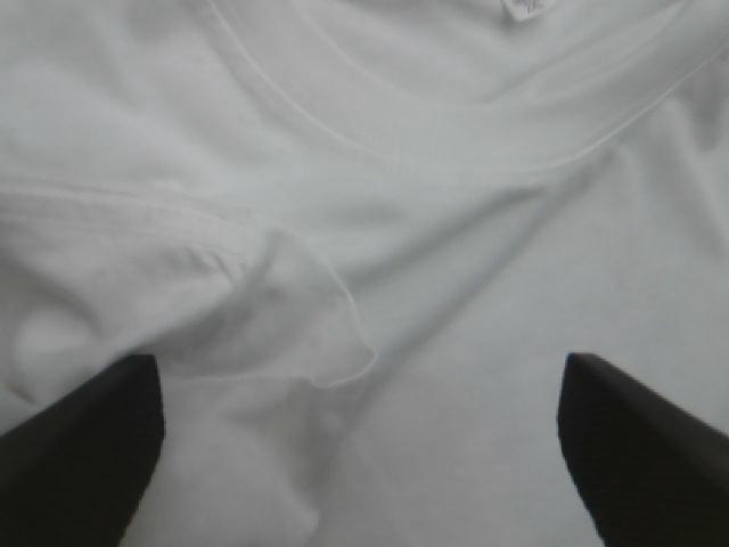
[request] Let me know the depth of the neckline located at 400,149.
[reply] About 6.7 in.
[request] What distance separates the T-shirt located at 400,228 from the camera?
[reply] About 6.7 in.
[request] If I drew a straight line from the T-shirt located at 400,228 to the neckline located at 400,149, how long would it be?
[reply] About 0.9 in.
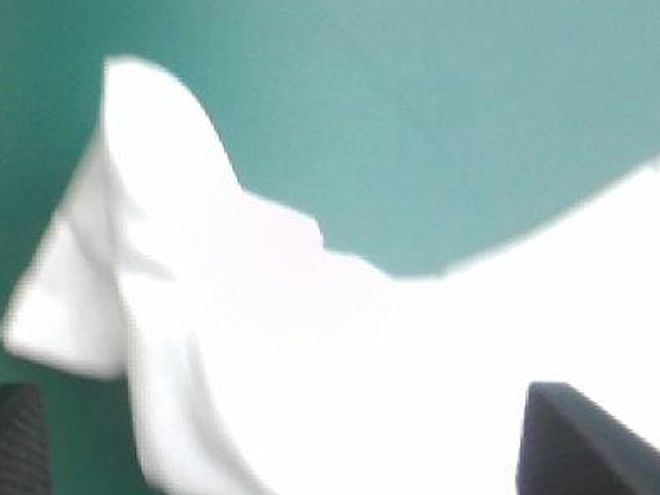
[request] Let me know the depth of the surface at 617,226.
[reply] About 12.3 in.
[request] What distance separates the surface at 548,335 from the camera?
[reply] About 12.0 in.
[request] If I drew a straight line from the surface at 617,226 to the surface at 435,81, how long would it be?
[reply] About 3.4 in.
